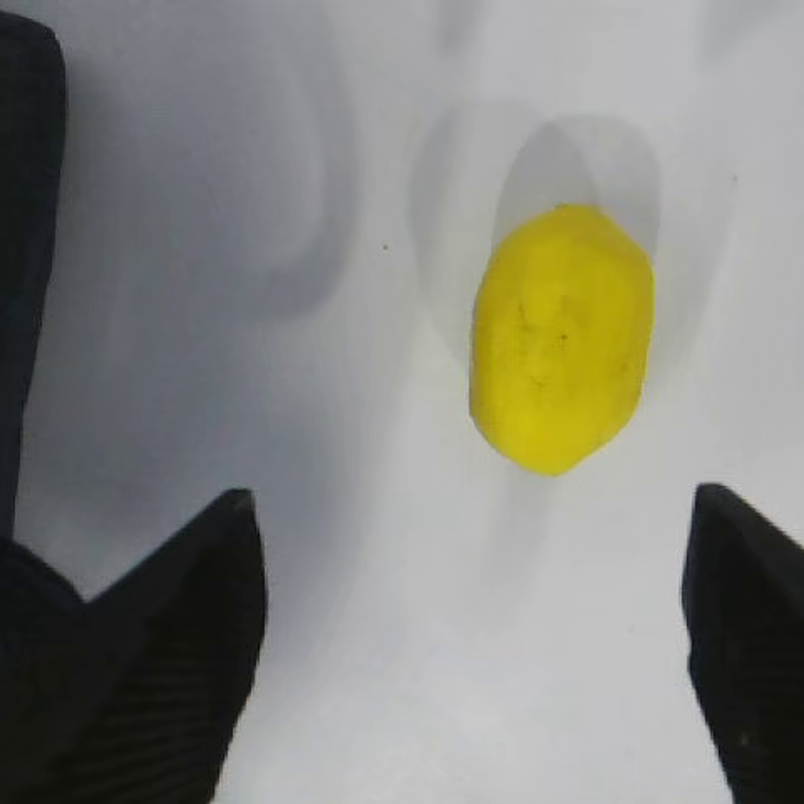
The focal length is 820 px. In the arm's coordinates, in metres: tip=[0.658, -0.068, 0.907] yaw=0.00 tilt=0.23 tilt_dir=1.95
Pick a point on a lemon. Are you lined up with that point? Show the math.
Lemon: pixel (563, 335)
Where the gripper would land: (492, 404)
Offset right in the picture ≈ 0.017 m
Offset up in the picture ≈ 0.018 m
Picture right, in the arm's axes = (cos(yaw), sin(yaw)) = (cos(0.00), sin(0.00)) = (1.000, 0.000)
Picture up, in the arm's axes = (-sin(yaw), cos(yaw)) = (0.000, 1.000)
Move = offset right * picture right + offset up * picture up = 0.017 * (1.000, 0.000) + 0.018 * (0.000, 1.000) = (0.017, 0.018) m
Target = tip + move = (0.658, -0.068) + (0.017, 0.018) = (0.675, -0.050) m
Length of the move = sqrt(0.017^2 + 0.018^2) = 0.025 m
Lined up (within 0.02 m)? 0.025 >= 0.02, so no
